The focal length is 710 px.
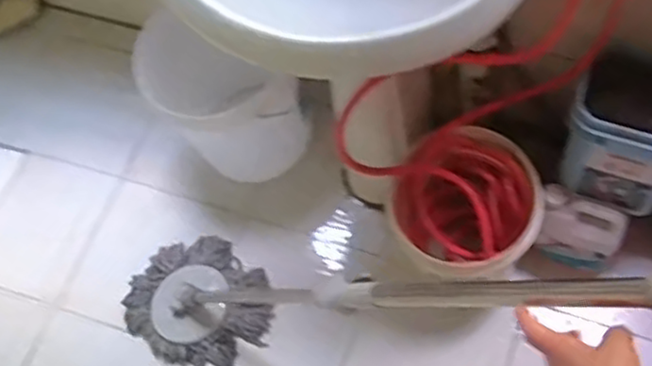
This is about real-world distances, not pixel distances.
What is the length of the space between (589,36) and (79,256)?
1.04 m

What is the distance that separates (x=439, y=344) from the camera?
4.429ft

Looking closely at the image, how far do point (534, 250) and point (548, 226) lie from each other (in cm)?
9.1

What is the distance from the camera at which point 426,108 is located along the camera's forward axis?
1.18m

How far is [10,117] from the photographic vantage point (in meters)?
1.66

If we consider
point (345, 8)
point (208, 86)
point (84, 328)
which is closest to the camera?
point (345, 8)

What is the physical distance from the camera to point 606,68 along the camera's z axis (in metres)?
1.09

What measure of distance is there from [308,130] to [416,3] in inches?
19.91

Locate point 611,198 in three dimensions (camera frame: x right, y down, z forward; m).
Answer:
(0.477, 0.026, 1.122)

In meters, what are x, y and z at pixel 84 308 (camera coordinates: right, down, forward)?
(-0.455, 0.245, 1.418)

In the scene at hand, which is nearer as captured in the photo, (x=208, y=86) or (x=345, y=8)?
(x=345, y=8)

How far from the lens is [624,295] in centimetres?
52.9

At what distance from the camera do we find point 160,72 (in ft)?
4.12

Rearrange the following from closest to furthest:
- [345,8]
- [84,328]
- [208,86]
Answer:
[345,8] < [208,86] < [84,328]

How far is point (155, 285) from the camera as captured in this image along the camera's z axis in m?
1.42

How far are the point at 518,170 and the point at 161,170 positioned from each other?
73.8 cm

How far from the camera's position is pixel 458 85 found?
1.22 metres

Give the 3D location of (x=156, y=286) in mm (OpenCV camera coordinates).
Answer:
(-321, 202, 1413)

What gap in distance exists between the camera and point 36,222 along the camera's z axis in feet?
5.01

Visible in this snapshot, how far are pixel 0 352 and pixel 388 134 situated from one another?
85.4cm

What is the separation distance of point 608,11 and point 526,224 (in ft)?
1.20
